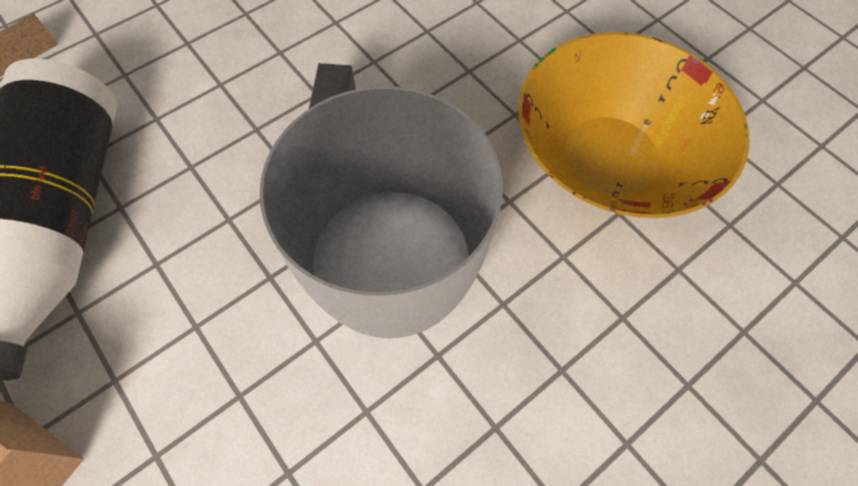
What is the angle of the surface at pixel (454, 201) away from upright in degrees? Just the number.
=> 9
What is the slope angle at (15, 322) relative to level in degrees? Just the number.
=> 68
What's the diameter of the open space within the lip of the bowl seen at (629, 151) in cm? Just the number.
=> 12.6
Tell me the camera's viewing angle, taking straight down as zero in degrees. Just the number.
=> 25
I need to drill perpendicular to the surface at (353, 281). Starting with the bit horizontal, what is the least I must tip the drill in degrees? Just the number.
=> 90
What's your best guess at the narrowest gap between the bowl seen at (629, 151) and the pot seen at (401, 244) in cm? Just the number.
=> 3.9
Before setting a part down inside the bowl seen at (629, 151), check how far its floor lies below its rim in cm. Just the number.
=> 3.8
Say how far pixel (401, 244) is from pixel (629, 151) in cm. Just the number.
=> 15.8
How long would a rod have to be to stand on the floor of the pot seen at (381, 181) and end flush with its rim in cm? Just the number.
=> 8.4
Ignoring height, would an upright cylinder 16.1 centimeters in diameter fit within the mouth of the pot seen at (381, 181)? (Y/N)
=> N
